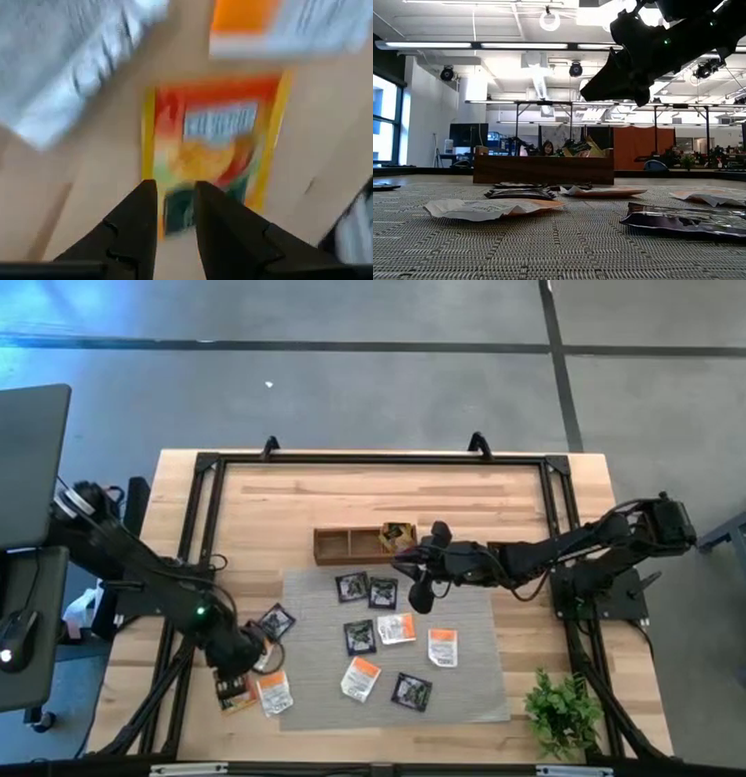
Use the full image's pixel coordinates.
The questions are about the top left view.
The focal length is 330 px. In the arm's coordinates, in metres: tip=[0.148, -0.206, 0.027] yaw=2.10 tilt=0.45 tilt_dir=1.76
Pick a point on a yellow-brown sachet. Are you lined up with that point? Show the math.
Yellow-brown sachet: pixel (215, 148)
Spot straight below the gripper: (147, 157)
Offset right in the image ≈ 0.035 m
Offset up in the image ≈ -0.004 m
Image right, in the arm's axes = (cos(yaw), sin(yaw)) = (cos(2.10), sin(2.10)) = (-0.505, 0.863)
Image up, in the arm's axes = (-sin(yaw), cos(yaw)) = (-0.863, -0.505)
Move = offset right × image right + offset up × image up = 0.035 × (-0.505, 0.863) + (-0.004) × (-0.863, -0.505) = (-0.014, 0.032) m
Target = tip + move = (0.148, -0.206) + (-0.014, 0.032) = (0.134, -0.174) m
Distance to move = √((-0.014)² + 0.032²) = 0.035 m
Lined up (within 0.02 m)? 0.035 ≥ 0.02, so no
